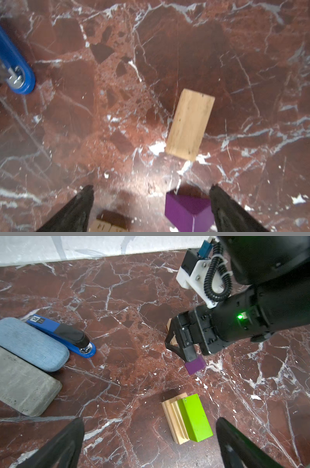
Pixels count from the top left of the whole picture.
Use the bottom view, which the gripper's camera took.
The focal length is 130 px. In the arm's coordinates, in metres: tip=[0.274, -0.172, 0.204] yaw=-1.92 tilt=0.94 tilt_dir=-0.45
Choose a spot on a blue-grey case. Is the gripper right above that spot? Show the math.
Blue-grey case: at (28, 344)
Where the gripper would land: (136, 423)
Gap right in the picture ≈ -0.224 m
Gap up in the picture ≈ 0.135 m
Picture right, in the arm's axes = (cos(yaw), sin(yaw)) = (cos(-1.92), sin(-1.92)) = (-0.342, -0.940)
Picture up, in the arm's axes = (-sin(yaw), cos(yaw)) = (0.940, -0.342)
Move = gap right × picture right + gap up × picture up = -0.224 × (-0.342, -0.940) + 0.135 × (0.940, -0.342) = (0.204, 0.164) m
New position = tip + move = (0.274, -0.172) + (0.204, 0.164) = (0.478, -0.008) m
Distance to move = √(0.204² + 0.164²) = 0.262 m
Lined up (within 0.02 m)? 0.262 ≥ 0.02, so no
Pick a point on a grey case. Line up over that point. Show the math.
Grey case: at (10, 378)
Where the gripper would land: (136, 423)
Gap right in the picture ≈ -0.232 m
Gap up in the picture ≈ 0.071 m
Picture right, in the arm's axes = (cos(yaw), sin(yaw)) = (cos(-1.92), sin(-1.92)) = (-0.342, -0.940)
Picture up, in the arm's axes = (-sin(yaw), cos(yaw)) = (0.940, -0.342)
Move = gap right × picture right + gap up × picture up = -0.232 × (-0.342, -0.940) + 0.071 × (0.940, -0.342) = (0.146, 0.194) m
New position = tip + move = (0.274, -0.172) + (0.146, 0.194) = (0.420, 0.022) m
Distance to move = √(0.146² + 0.194²) = 0.243 m
Already lined up (within 0.02 m)? 0.243 ≥ 0.02, so no
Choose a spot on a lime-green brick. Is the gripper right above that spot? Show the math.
Lime-green brick: at (194, 416)
Where the gripper would land: (136, 423)
Gap right in the picture ≈ 0.086 m
Gap up in the picture ≈ 0.010 m
Picture right, in the arm's axes = (cos(yaw), sin(yaw)) = (cos(-1.92), sin(-1.92)) = (-0.342, -0.940)
Picture up, in the arm's axes = (-sin(yaw), cos(yaw)) = (0.940, -0.342)
Move = gap right × picture right + gap up × picture up = 0.086 × (-0.342, -0.940) + 0.010 × (0.940, -0.342) = (-0.020, -0.084) m
New position = tip + move = (0.274, -0.172) + (-0.020, -0.084) = (0.254, -0.256) m
Distance to move = √((-0.020)² + (-0.084)²) = 0.086 m
Lined up (within 0.02 m)? 0.086 ≥ 0.02, so no
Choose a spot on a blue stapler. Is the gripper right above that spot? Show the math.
Blue stapler: at (63, 334)
Where the gripper would land: (136, 423)
Gap right in the picture ≈ -0.156 m
Gap up in the picture ≈ 0.150 m
Picture right, in the arm's axes = (cos(yaw), sin(yaw)) = (cos(-1.92), sin(-1.92)) = (-0.342, -0.940)
Picture up, in the arm's axes = (-sin(yaw), cos(yaw)) = (0.940, -0.342)
Move = gap right × picture right + gap up × picture up = -0.156 × (-0.342, -0.940) + 0.150 × (0.940, -0.342) = (0.194, 0.095) m
New position = tip + move = (0.274, -0.172) + (0.194, 0.095) = (0.468, -0.077) m
Distance to move = √(0.194² + 0.095²) = 0.216 m
Lined up (within 0.02 m)? 0.216 ≥ 0.02, so no
